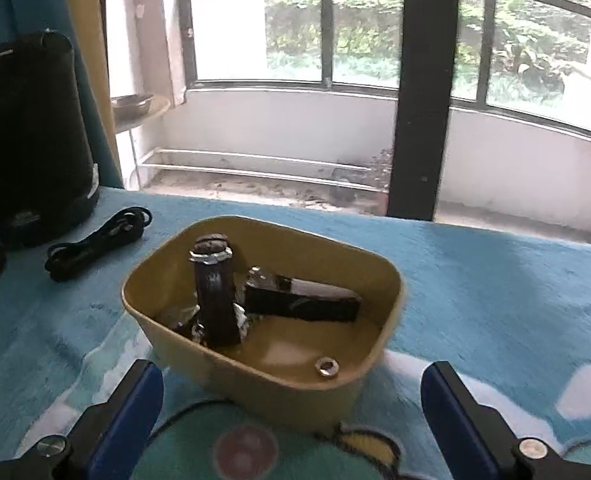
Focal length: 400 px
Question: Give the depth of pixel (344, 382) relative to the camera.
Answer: It's 168 mm away.

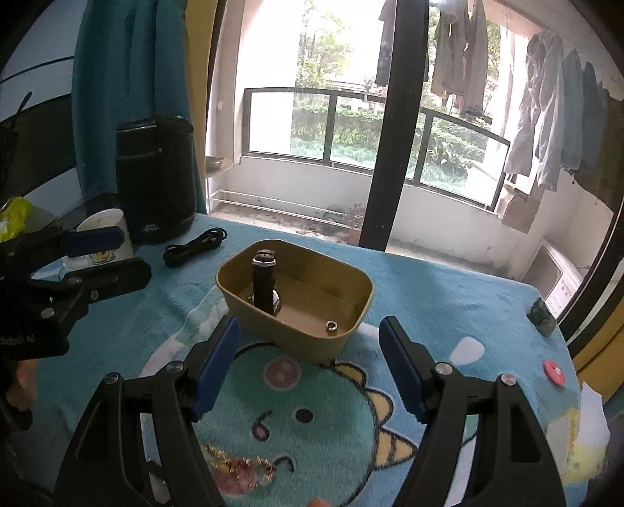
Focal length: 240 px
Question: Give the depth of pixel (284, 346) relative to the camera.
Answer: It's 231 mm away.

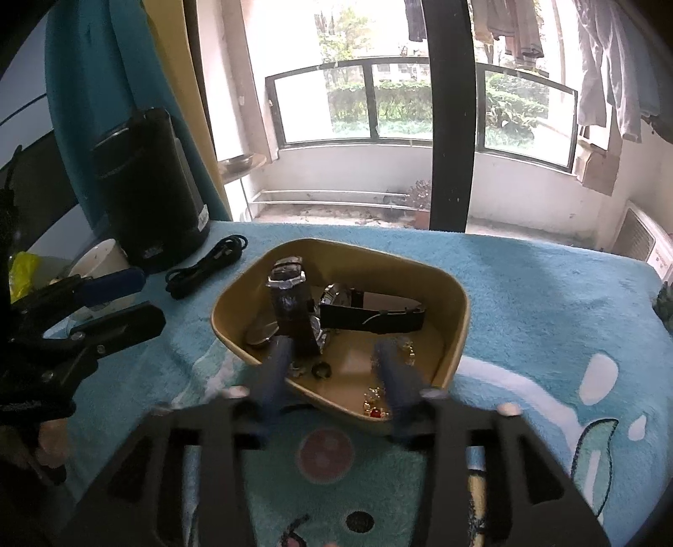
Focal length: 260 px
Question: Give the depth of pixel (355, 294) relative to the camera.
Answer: It's 200 mm away.

